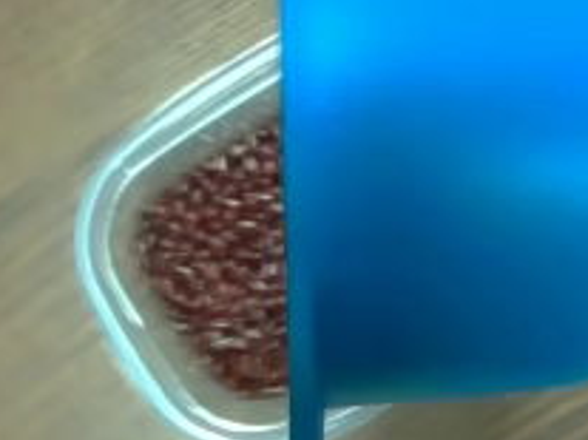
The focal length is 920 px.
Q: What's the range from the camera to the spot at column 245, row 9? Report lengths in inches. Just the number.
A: 14.7
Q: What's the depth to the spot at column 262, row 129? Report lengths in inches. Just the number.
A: 13.0
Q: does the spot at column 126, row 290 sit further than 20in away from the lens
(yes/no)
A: No.
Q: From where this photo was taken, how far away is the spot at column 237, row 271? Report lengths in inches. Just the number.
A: 12.9
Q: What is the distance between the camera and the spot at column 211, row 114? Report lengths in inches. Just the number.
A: 11.9
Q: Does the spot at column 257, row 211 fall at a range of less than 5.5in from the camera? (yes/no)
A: No.
